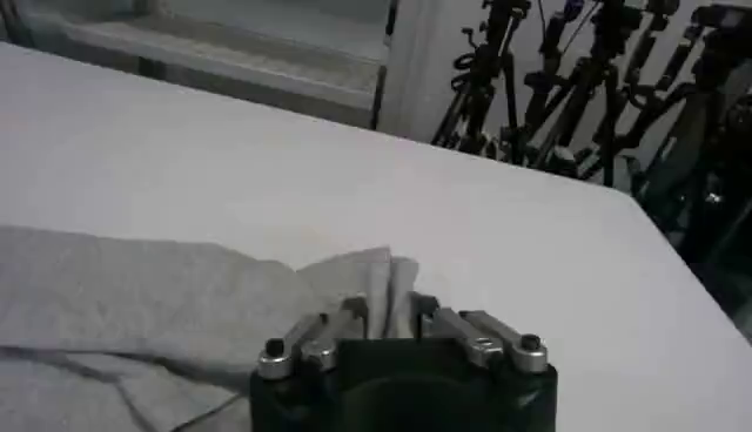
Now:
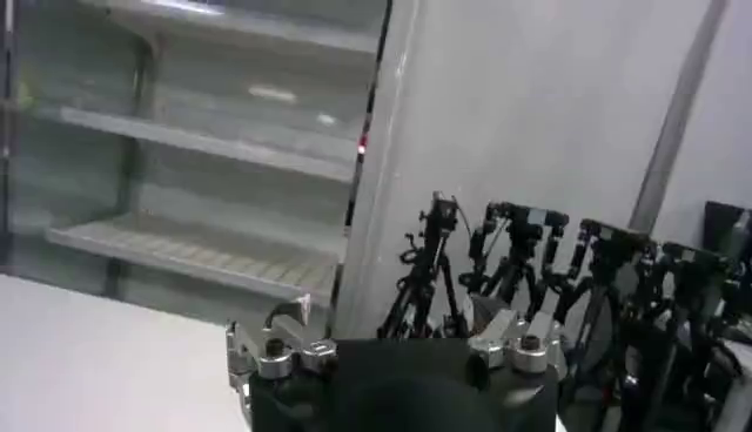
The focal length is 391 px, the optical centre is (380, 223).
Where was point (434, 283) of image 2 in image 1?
[494, 82]
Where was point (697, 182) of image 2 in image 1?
out of view
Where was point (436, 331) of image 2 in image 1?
[491, 143]
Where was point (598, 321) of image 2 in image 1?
[687, 134]
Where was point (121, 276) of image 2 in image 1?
hidden
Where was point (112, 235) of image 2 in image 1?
[133, 34]
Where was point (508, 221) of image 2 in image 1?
[597, 5]
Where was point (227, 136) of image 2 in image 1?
out of view
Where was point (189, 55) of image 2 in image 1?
out of view
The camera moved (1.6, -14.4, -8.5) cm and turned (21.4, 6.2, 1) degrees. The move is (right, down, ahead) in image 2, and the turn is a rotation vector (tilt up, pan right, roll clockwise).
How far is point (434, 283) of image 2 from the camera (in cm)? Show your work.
Same point in image 1: (494, 82)
Lens distortion: small
Corrected for the turn = (494, 82) rotated by (-21.4, -6.2, -1) degrees = (443, 234)
Parallax in y = 234 - 283 = -49 px
Pixels from centre = 234 - 223 = 11 px
Depth = (focal length * move down - pixels from centre * move ahead) / parallax = (391 * (-14.4) - 11 * (-8.5)) / (-49) = (-5630.4 - (-93.5)) / (-49) = -5536.9 / (-49) = 113.0 cm
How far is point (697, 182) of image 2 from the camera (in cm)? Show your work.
Same point in image 1: out of view, so can't triangulate
Estimated depth ≈ 152.1 cm
